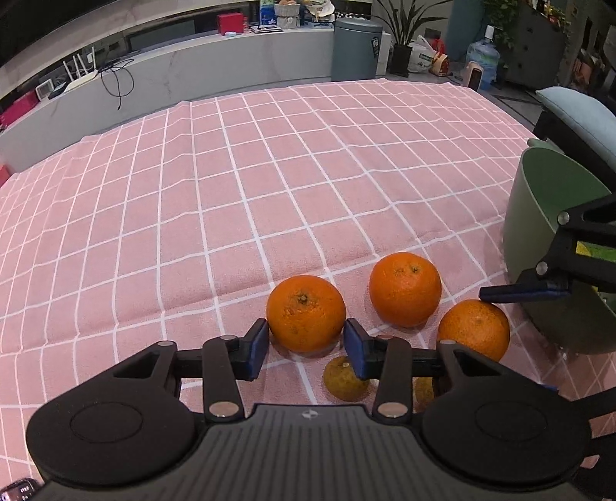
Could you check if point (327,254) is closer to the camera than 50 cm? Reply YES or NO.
YES
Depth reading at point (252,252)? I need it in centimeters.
20.3 cm
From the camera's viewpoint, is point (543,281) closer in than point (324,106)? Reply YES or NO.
YES
